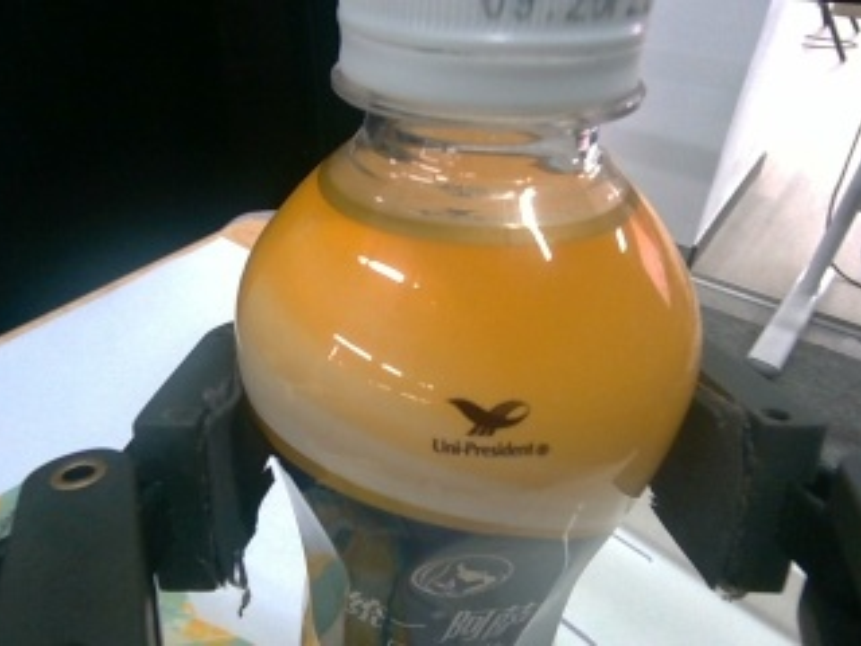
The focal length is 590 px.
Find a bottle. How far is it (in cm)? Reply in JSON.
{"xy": [466, 351], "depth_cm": 6.0}
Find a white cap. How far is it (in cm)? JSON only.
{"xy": [493, 47], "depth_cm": 5.4}
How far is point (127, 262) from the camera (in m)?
1.26
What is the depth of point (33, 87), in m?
1.01
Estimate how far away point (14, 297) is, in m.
1.12
